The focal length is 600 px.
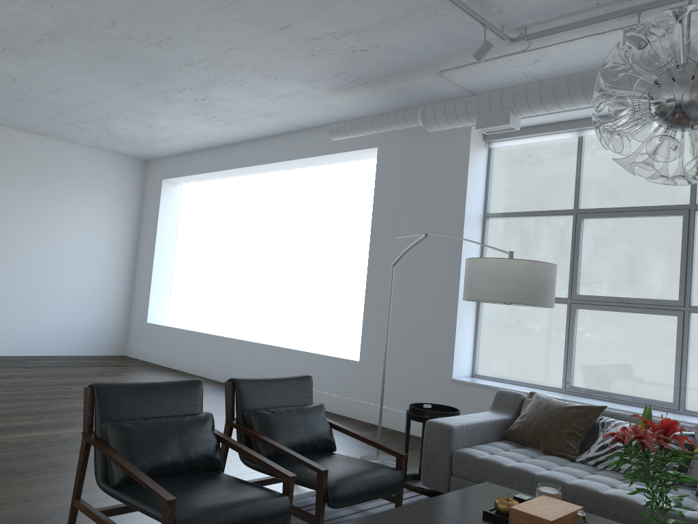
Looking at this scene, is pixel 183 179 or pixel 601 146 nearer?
pixel 183 179

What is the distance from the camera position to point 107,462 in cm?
292

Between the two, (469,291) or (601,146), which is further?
(601,146)

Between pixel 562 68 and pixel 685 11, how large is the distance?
130 inches

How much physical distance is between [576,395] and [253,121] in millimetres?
4630

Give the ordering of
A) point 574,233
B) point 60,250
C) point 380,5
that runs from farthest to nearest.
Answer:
point 60,250, point 574,233, point 380,5

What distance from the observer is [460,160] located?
571 centimetres

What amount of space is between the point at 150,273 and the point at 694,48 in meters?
8.95

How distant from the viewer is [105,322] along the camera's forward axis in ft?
31.6

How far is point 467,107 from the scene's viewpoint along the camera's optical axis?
4856mm

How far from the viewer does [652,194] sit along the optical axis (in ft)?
59.7

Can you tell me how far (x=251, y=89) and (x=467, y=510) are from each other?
4.71 meters

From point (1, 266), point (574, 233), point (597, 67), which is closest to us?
point (597, 67)

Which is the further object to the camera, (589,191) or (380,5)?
(589,191)

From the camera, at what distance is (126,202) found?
32.3 ft

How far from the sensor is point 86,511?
2.86m

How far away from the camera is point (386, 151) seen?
637 cm

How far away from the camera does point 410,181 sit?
610 centimetres

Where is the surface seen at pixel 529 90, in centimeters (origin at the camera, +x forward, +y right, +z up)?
(450, 134, 128)

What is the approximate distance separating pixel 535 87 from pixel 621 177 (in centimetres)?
1520

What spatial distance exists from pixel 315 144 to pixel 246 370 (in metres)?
2.94

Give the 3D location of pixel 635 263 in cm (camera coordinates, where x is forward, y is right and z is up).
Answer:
(1730, 820, -3)

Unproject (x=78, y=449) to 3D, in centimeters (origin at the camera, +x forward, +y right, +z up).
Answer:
(426, -191, -132)
